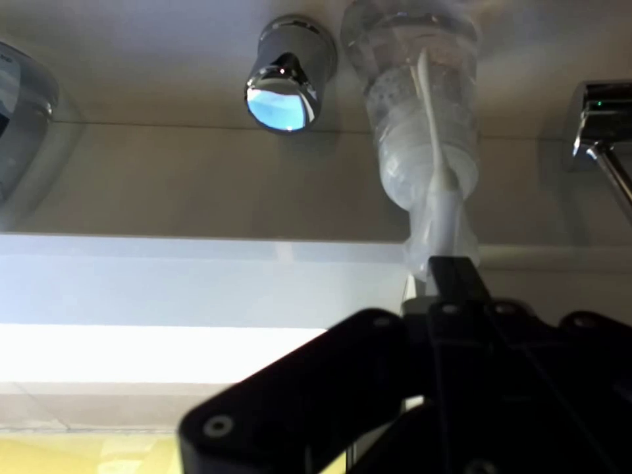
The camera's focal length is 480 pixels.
From the lens, the bottle at <401, 131> is about 20.3 centimeters away.
Between pixel <316, 274> and pixel <135, 327>, the distance is 14.6 centimeters.
As the crow flies, pixel <501, 135> to the spout at <444, 201> is 18.5 centimeters.
Measured from the camera, the closer of pixel <295, 41> and the spout at <444, 201> is the spout at <444, 201>.
Measured in 3D, the distance from the bottle at <401, 131> to pixel <49, 230> is 20.4 centimeters.
